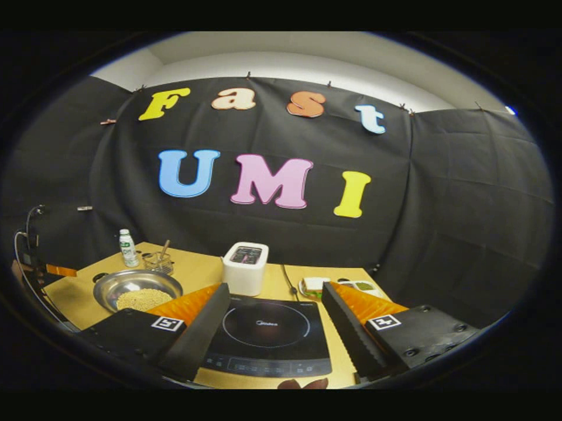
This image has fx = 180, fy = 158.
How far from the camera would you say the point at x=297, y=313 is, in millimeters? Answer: The depth is 383 mm.
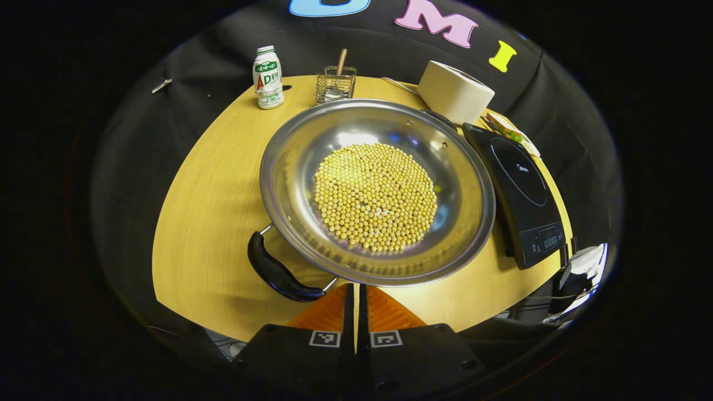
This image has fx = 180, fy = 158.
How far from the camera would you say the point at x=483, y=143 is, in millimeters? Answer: The depth is 285 mm.
